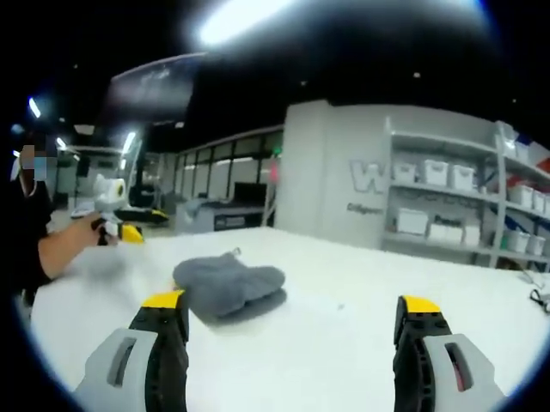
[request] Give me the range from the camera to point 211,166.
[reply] The camera is 4.60 m from point 211,166.
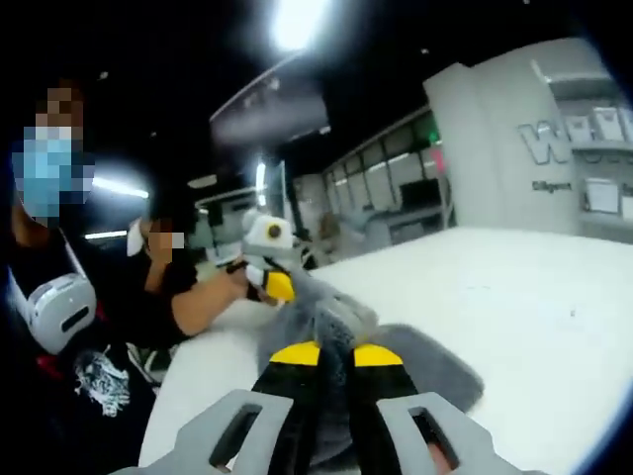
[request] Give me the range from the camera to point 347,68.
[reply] The camera is 1.96 m from point 347,68.
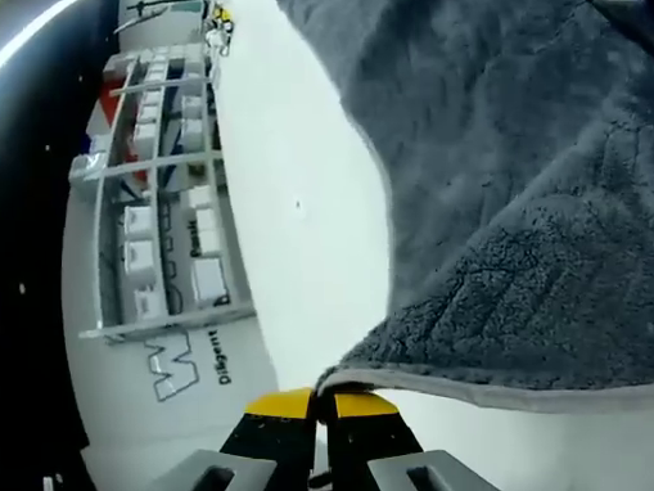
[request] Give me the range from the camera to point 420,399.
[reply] The camera is 0.24 m from point 420,399.
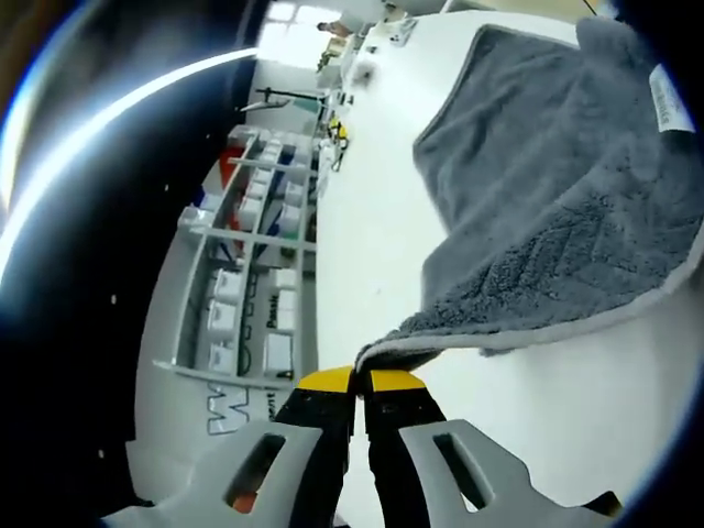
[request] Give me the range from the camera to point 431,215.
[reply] The camera is 0.35 m from point 431,215.
